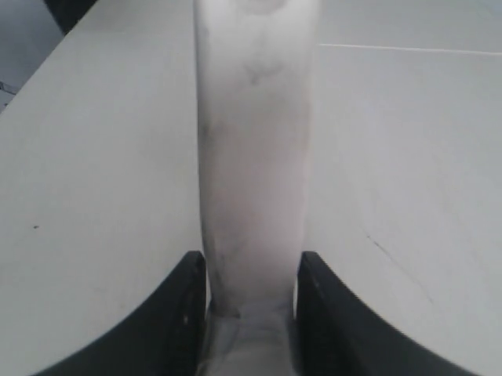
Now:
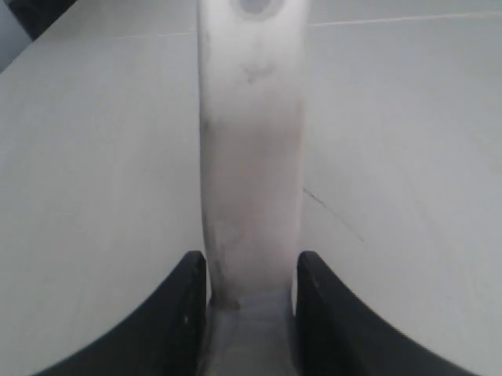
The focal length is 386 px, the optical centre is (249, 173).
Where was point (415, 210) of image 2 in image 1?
[475, 269]
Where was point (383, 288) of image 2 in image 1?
[452, 351]
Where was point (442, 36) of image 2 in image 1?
[487, 80]
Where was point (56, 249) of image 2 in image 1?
[127, 271]
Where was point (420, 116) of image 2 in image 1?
[472, 166]
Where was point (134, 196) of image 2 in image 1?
[198, 221]
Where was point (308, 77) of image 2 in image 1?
[359, 108]
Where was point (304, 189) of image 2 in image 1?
[366, 234]
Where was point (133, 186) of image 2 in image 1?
[196, 210]
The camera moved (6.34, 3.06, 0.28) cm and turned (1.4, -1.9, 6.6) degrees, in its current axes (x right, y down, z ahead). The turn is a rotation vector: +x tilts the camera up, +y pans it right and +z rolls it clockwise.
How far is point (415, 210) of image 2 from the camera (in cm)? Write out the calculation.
In image 1: (475, 269)
Lens distortion: small
With the camera's turn undone = (475, 269) rotated by (-1.4, 1.9, -6.6) degrees = (504, 253)
Parallax in x = 504 − 415 = 89 px
Pixels from centre = 504 − 249 = 255 px
Depth = (focal length × move right − pixels from centre × move ahead) ÷ parallax = (386 × 6.34 − 255 × 0.28) ÷ 89 = (2447.24 − 71.4) ÷ 89 = 2375.84 ÷ 89 = 26.7 cm
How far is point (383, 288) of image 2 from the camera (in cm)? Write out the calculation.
In image 1: (452, 351)
Lens distortion: small
With the camera's turn undone = (452, 351) rotated by (-1.4, 1.9, -6.6) degrees = (491, 340)
Parallax in x = 491 − 383 = 108 px
Pixels from centre = 491 − 249 = 242 px
Depth = (focal length × move right − pixels from centre × move ahead) ÷ parallax = (386 × 6.34 − 242 × 0.28) ÷ 108 = (2447.24 − 67.76) ÷ 108 = 2379.48 ÷ 108 = 22.0 cm
